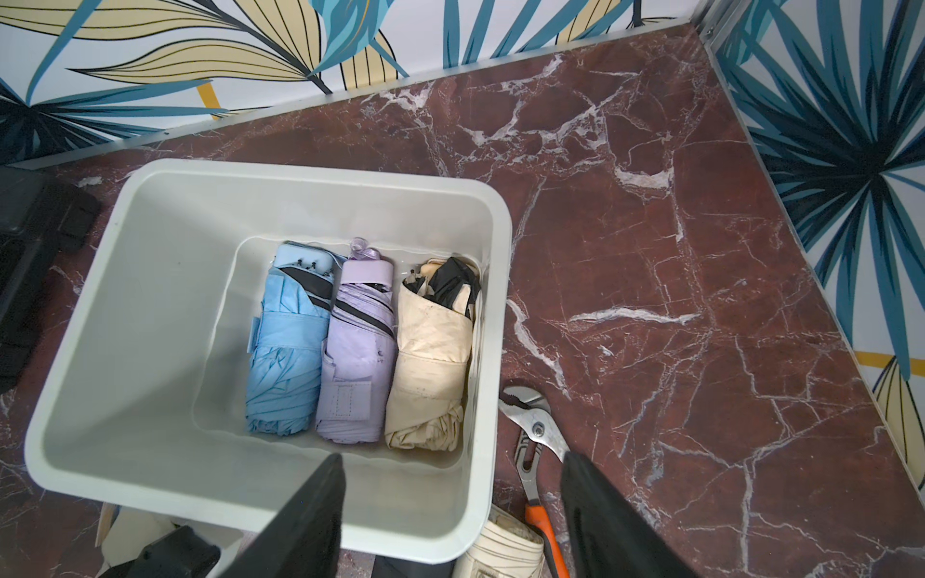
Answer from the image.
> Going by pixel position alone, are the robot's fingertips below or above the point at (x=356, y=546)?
above
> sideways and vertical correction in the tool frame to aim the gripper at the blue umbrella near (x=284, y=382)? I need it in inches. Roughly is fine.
left by 6 inches and down by 5 inches
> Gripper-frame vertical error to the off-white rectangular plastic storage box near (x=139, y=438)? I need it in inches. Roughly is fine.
down by 5 inches
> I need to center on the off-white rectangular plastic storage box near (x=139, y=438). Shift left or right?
left
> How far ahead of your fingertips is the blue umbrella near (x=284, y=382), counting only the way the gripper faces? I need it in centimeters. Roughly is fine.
around 16 centimeters
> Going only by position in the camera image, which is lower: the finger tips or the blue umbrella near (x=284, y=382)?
the finger tips
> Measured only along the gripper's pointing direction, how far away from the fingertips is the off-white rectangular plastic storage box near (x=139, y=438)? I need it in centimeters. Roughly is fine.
around 11 centimeters
